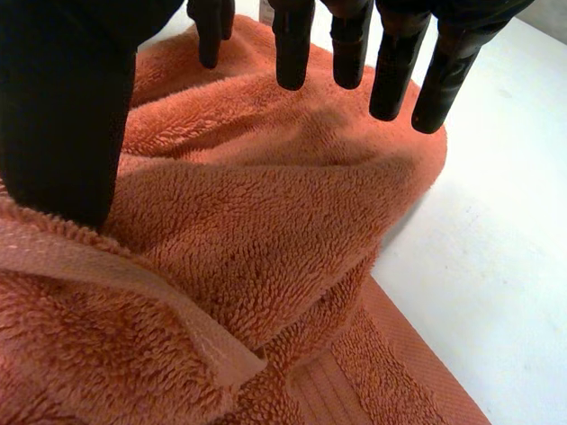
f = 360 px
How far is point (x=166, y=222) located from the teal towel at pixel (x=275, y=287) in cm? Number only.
Teal towel not found
Estimate the camera's range to point (x=557, y=215). Use cm. Number only.
27.7
Where in the image can you see any raised folds?
(x=265, y=231)
